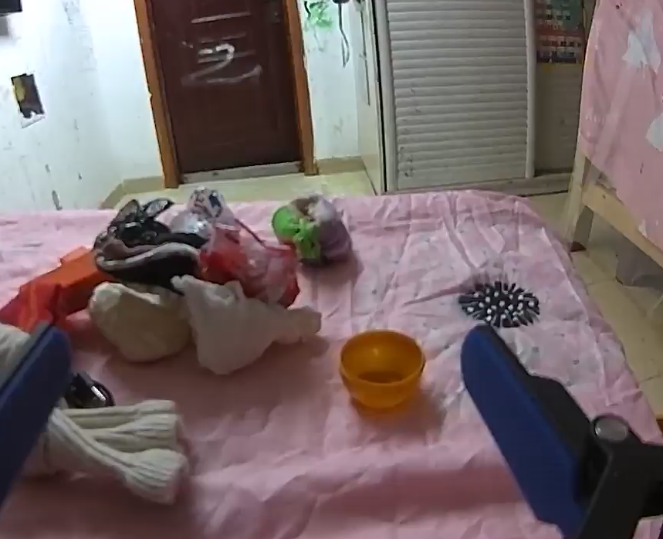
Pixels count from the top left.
Operator: How far from the camera would you say point <360, 127> is? A rough figure will do. Say it as you would aloud.
Robot: two hundred forty-seven centimetres
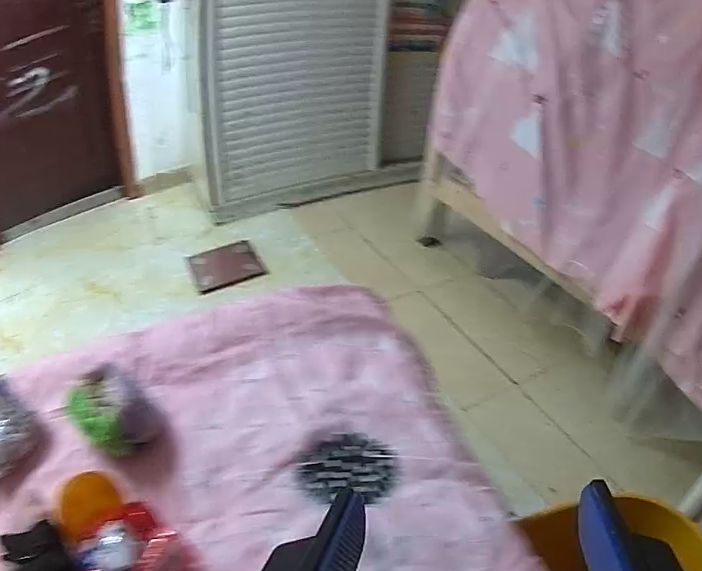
Operator: How far from the camera would you say point <654, 391> is? A rough figure will do. Say it as you would aloud.
Robot: one hundred five centimetres
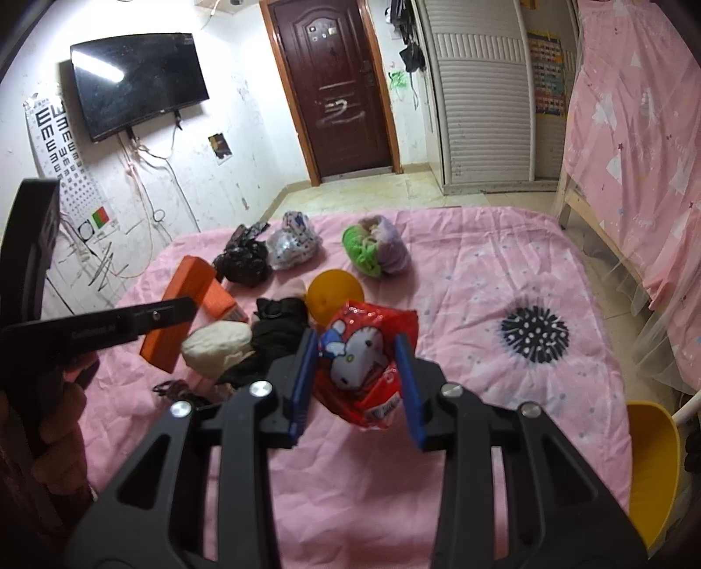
Operator: How far from the camera would you say point <444, 132> is? A rough figure will do. Say it as you would aloud.
Robot: one hundred sixty-one centimetres
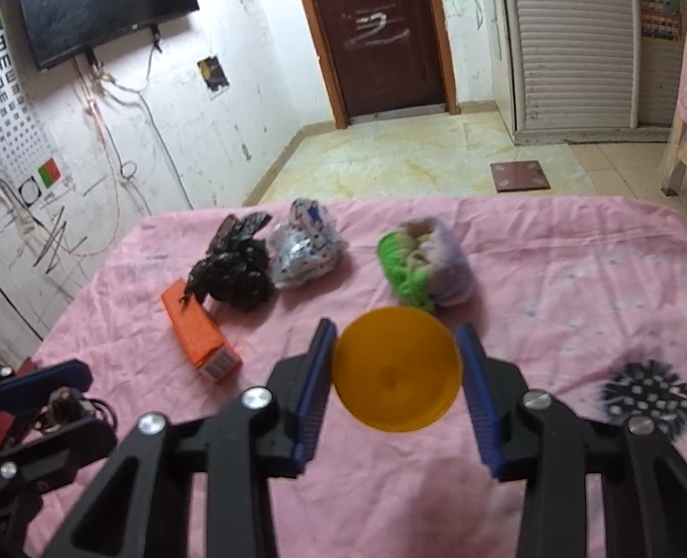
Operator: How far from the camera would you say point <601, 347> is? A rough figure will do. Say it as you would aloud.
Robot: fifteen centimetres
